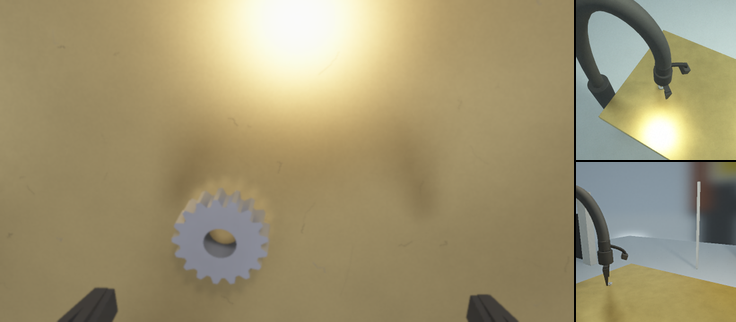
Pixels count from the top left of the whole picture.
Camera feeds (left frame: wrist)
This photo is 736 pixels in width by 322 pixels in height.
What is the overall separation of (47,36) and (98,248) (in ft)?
0.216

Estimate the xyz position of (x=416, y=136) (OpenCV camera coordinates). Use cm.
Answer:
(3.6, -0.7, 13.2)

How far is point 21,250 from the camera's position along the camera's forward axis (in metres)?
0.151

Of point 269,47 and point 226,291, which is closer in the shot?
point 269,47

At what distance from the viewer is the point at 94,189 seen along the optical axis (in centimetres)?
14.2

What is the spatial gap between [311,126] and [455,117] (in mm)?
39

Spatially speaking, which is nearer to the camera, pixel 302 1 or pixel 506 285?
pixel 302 1

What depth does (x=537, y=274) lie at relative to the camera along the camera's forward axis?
0.478ft

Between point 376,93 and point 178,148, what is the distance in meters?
0.058

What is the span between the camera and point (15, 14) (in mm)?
125

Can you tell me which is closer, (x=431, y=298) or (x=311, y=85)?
(x=311, y=85)

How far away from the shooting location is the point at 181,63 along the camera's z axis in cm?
12.7

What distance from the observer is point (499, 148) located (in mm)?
132

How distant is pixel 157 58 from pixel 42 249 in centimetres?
7.5

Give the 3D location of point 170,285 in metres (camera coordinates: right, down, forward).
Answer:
(-0.038, 0.041, 0.154)

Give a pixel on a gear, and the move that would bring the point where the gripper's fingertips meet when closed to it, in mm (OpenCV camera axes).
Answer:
[214, 251], offset (-23, -8, 23)

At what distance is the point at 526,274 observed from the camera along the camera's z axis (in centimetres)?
14.6

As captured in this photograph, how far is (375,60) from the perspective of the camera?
4.90 inches
